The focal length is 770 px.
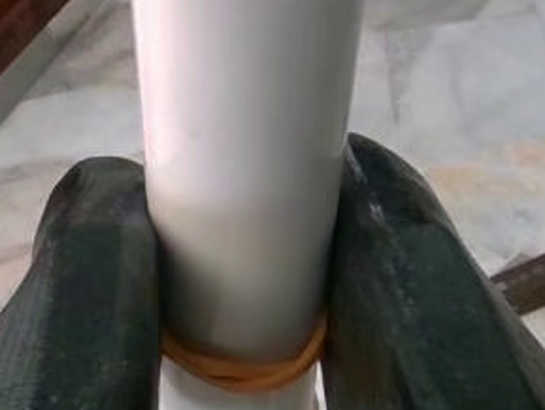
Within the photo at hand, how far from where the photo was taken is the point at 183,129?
70mm

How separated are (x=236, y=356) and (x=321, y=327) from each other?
0.035ft

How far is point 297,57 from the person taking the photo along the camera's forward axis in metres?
0.065

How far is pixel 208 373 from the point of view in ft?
0.286

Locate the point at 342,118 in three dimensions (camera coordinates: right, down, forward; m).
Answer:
(0.007, -0.008, 0.074)

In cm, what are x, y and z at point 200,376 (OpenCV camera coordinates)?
(-0.8, 1.9, 8.8)

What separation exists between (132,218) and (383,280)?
0.082 ft

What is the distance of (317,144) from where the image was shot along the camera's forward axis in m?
0.072

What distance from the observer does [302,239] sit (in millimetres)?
78

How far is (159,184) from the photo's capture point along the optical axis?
7.6 centimetres

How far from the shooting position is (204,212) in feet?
0.243

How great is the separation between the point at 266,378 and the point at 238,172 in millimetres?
28

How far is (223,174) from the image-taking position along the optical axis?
0.233 ft

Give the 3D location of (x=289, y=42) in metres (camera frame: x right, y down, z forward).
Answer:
(0.001, -0.014, 0.064)

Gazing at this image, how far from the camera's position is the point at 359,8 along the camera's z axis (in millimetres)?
69

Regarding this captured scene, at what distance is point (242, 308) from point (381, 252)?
0.016 m
